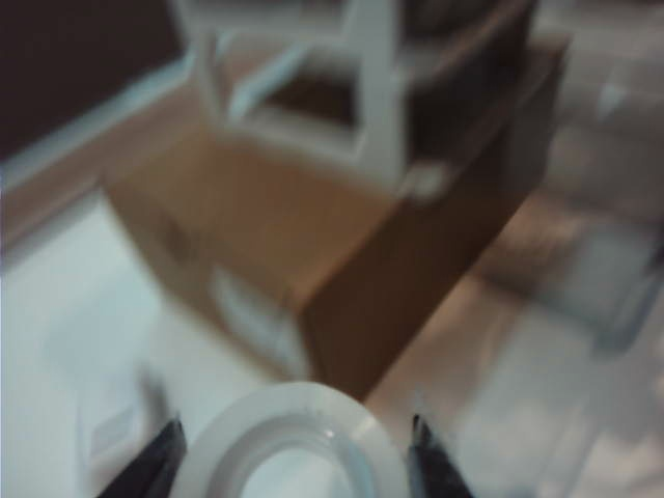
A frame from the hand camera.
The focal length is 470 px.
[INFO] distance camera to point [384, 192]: 0.220 metres.
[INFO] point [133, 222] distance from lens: 0.263 metres.
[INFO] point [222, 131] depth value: 0.279 metres.
